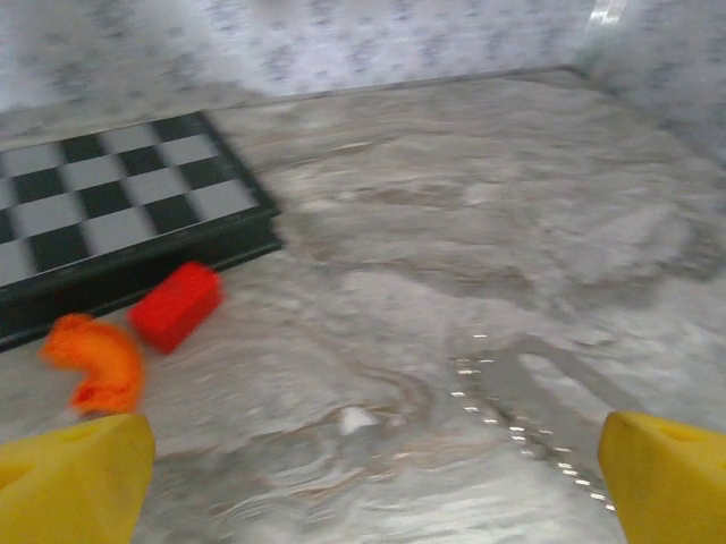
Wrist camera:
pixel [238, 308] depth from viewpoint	342 mm.
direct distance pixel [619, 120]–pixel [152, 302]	650 mm.
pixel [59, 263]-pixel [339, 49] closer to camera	Pixel [59, 263].
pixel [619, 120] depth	631 mm.
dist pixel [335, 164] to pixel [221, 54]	199 mm.
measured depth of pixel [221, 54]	521 mm.
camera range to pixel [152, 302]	300 mm.
